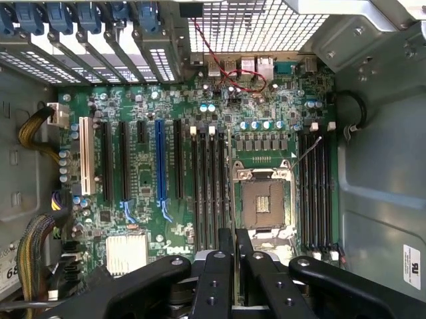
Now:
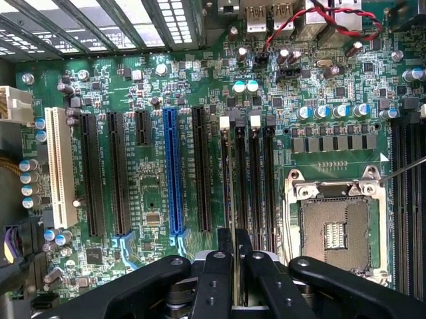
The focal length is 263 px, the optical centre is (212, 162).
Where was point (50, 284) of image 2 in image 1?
[76, 233]
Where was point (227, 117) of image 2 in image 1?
[195, 127]
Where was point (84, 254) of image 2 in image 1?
[98, 215]
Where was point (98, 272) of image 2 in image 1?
[107, 227]
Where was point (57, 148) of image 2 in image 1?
[86, 143]
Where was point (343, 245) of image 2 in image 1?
[267, 210]
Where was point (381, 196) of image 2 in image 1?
[291, 179]
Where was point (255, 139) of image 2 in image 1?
[213, 141]
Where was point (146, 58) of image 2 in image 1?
[145, 87]
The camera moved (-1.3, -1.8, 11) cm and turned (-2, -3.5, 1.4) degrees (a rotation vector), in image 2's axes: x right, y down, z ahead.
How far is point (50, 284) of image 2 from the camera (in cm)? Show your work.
In image 1: (76, 233)
Lens distortion: small
With the camera's turn undone = (76, 233) rotated by (2, 3.5, -1.4) degrees = (98, 224)
Disparity in y = 224 - 284 = -60 px
Pixels from centre = 224 - 162 = 62 px
Depth = (focal length × move down - pixels from centre × move ahead) / disparity = (263 × (-1.8) - 62 × 11) / (-60) = (-473.4 - 682) / (-60) = -1155.4 / (-60) = 19.3 cm
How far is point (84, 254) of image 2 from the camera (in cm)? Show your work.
In image 1: (98, 215)
Lens distortion: small
With the camera's turn undone = (98, 215) rotated by (2, 3.5, -1.4) degrees = (118, 207)
Disparity in y = 207 - 254 = -47 px
Pixels from centre = 207 - 162 = 45 px
Depth = (focal length × move down - pixels from centre × move ahead) / disparity = (263 × (-1.8) - 45 × 11) / (-47) = (-473.4 - 495) / (-47) = -968.4 / (-47) = 20.6 cm
